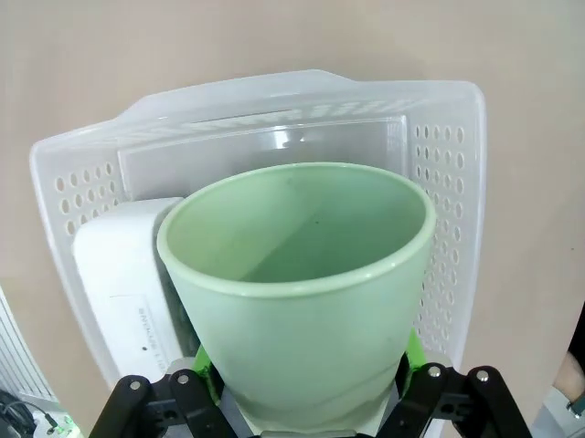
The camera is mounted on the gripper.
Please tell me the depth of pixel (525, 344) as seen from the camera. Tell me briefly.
The distance from the camera to pixel (525, 344) is 248 millimetres.
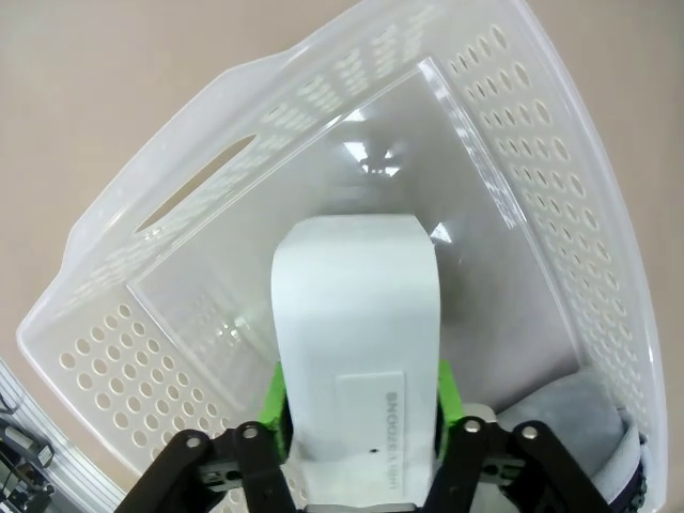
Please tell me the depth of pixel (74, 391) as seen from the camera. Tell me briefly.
The distance from the camera to pixel (74, 391) is 131 millimetres.
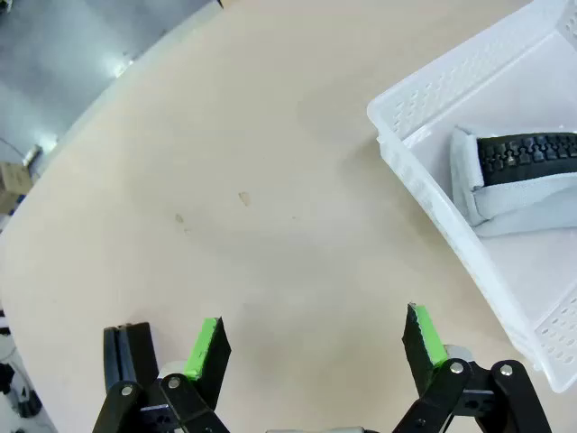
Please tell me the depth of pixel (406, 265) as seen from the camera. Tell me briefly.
The distance from the camera to pixel (406, 265) is 229 millimetres.
